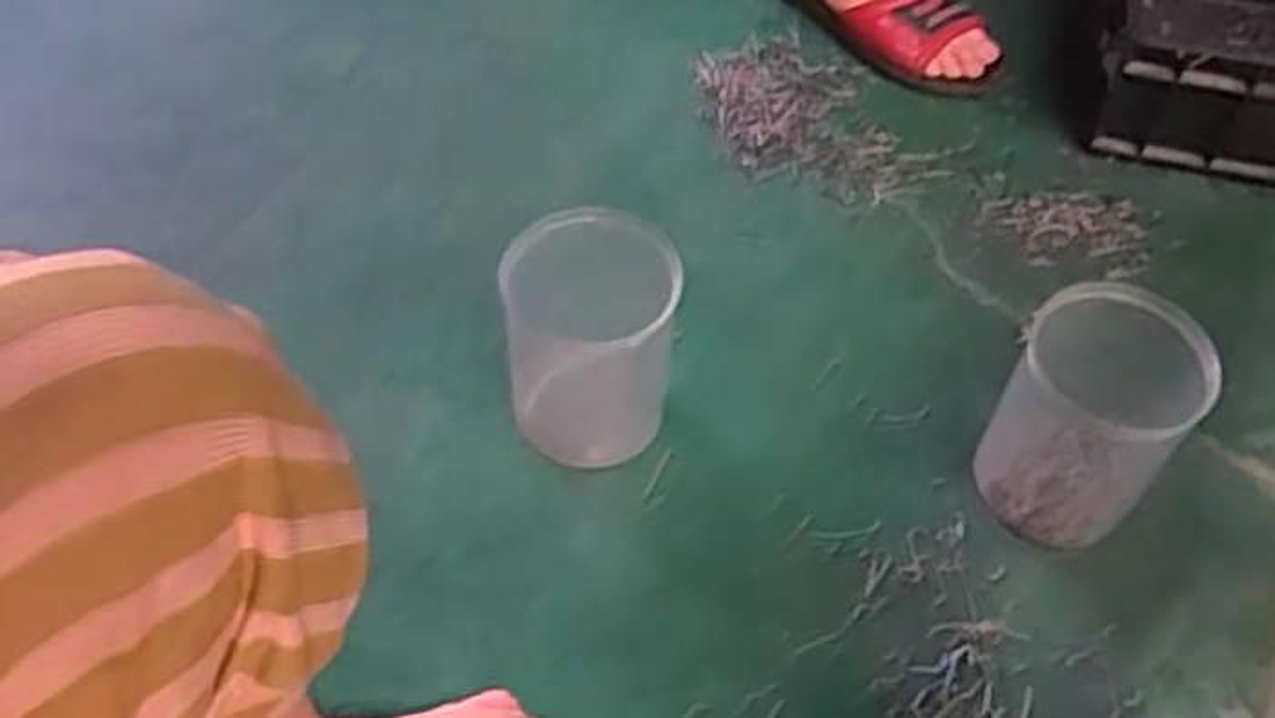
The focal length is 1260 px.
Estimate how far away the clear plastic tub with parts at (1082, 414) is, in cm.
74.6
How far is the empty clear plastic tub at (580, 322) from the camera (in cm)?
78.3
